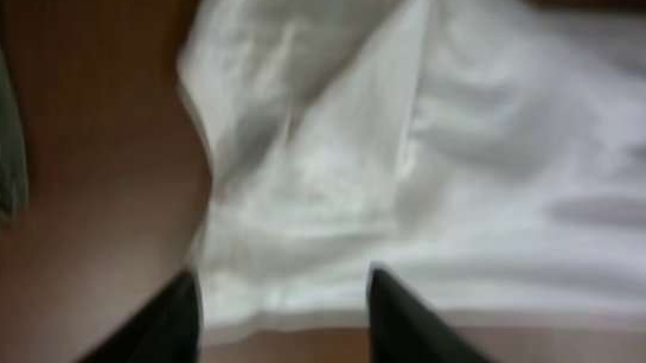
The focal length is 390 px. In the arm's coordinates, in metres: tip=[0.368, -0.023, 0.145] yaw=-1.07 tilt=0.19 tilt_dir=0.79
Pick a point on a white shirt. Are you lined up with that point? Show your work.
White shirt: pixel (404, 138)
Spot straight below the gripper: (299, 136)
Error right in the picture ≈ 0.067 m
Error up in the picture ≈ 0.000 m
Picture right, in the arm's axes = (cos(yaw), sin(yaw)) = (cos(-1.07), sin(-1.07)) = (0.480, -0.877)
Picture up, in the arm's axes = (-sin(yaw), cos(yaw)) = (0.877, 0.480)
Move = error right × picture right + error up × picture up = 0.067 × (0.480, -0.877) + 0.000 × (0.877, 0.480) = (0.032, -0.059) m
Goal = tip + move = (0.368, -0.023) + (0.032, -0.059) = (0.400, -0.082) m
Length of the move = √(0.032² + (-0.059)²) = 0.067 m
Lined up (within 0.02 m)? 0.067 ≥ 0.02, so no
